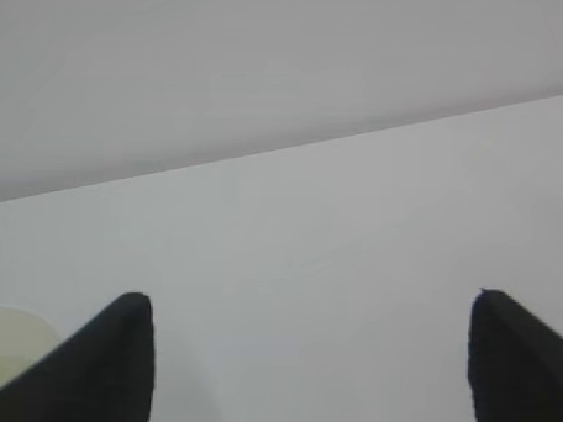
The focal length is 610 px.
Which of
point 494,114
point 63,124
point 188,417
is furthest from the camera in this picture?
point 494,114

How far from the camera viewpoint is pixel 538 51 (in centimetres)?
57.9

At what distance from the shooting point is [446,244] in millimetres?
388

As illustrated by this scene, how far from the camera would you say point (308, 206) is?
0.421 metres

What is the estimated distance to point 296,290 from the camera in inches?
13.70

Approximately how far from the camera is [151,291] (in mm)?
346

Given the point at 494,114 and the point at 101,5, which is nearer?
the point at 101,5

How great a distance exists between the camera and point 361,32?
1.595ft

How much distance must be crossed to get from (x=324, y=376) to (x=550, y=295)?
5.77 inches

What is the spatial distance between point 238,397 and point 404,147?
283 mm

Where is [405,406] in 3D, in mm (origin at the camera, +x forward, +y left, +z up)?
(283, -57, -89)

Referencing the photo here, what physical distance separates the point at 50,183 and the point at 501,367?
0.413 metres

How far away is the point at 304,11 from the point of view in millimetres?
455

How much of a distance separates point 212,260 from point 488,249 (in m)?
0.173

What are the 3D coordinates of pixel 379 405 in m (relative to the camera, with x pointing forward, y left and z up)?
(0.284, -0.045, -0.089)

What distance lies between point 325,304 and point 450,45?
0.996 feet

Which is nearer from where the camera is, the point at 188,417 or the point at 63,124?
the point at 188,417

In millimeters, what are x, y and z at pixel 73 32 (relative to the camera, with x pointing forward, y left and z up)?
(399, 136, 117)

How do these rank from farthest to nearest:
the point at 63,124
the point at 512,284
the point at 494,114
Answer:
the point at 494,114, the point at 63,124, the point at 512,284

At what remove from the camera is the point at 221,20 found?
1.420 feet

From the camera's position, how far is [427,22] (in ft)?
1.664

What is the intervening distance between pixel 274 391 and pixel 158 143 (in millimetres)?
245

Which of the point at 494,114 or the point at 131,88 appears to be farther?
the point at 494,114
